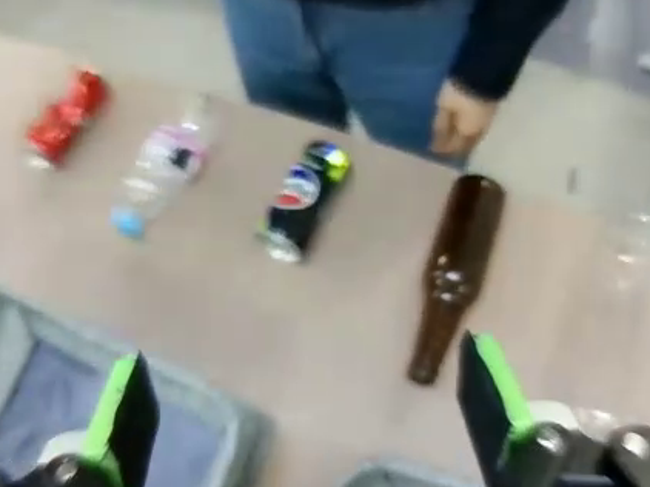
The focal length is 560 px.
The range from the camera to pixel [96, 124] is six hundred thirty-two millimetres.
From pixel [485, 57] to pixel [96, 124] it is four hundred sixty millimetres.
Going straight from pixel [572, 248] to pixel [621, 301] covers seventy-one millimetres.
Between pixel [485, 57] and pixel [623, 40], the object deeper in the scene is pixel [623, 40].
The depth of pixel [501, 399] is one hundred twelve millimetres.
